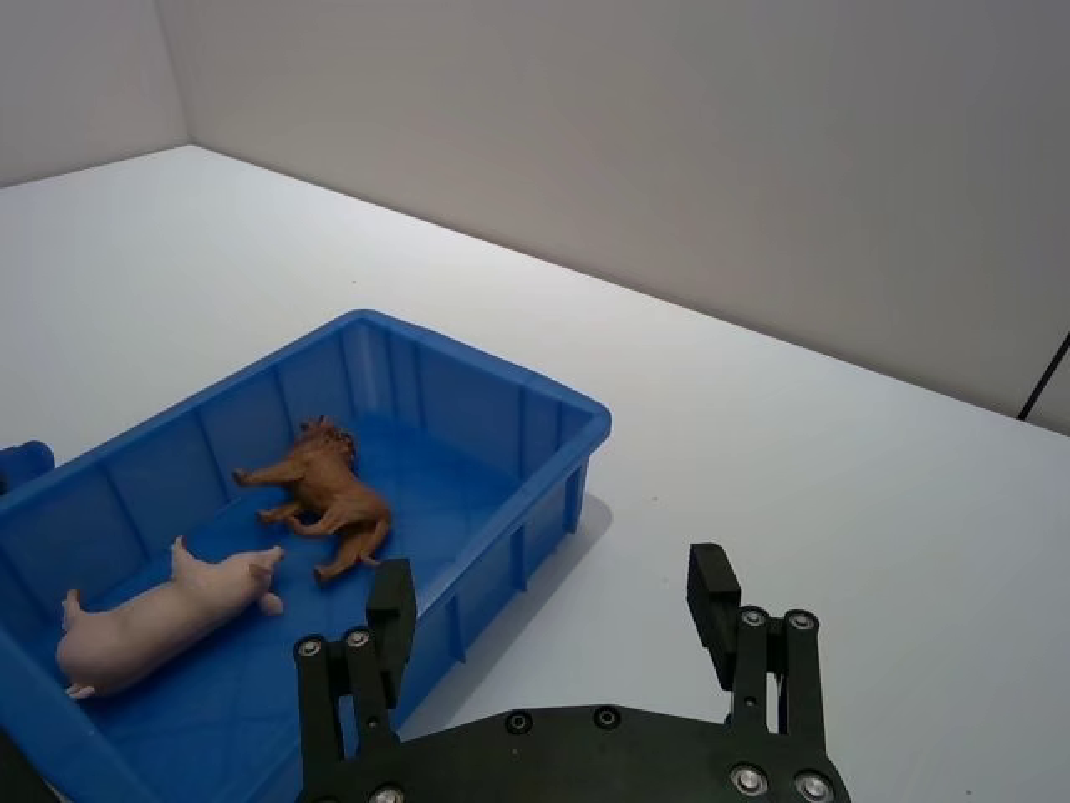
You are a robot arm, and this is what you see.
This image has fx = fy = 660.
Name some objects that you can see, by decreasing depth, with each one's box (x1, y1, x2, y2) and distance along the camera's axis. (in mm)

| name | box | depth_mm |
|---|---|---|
| blue plastic object | [0, 311, 610, 803] | 392 |
| brown lion figurine | [232, 417, 391, 584] | 340 |
| pink pig figurine | [57, 537, 284, 699] | 256 |

